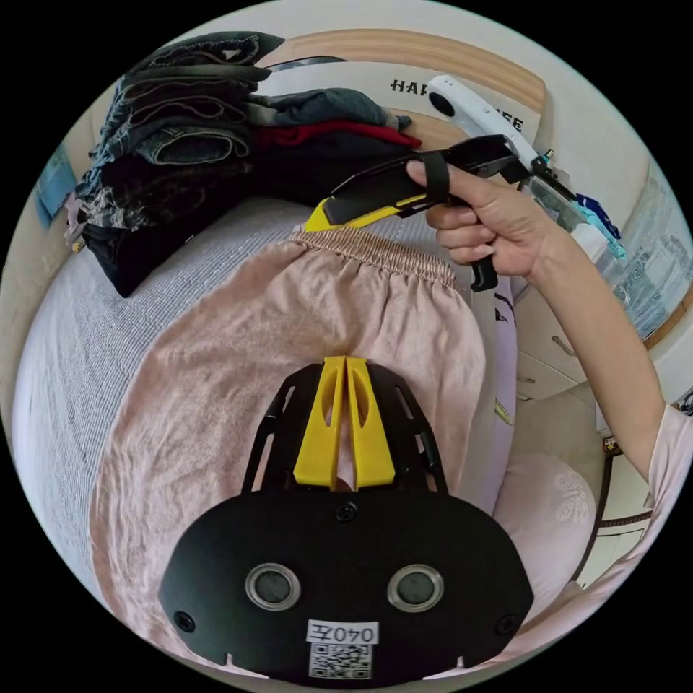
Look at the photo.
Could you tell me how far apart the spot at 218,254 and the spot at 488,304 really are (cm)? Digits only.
45.3

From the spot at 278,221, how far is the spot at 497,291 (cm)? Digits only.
42.5

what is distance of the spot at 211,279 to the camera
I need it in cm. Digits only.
26.4

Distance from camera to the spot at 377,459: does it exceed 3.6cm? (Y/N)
Y

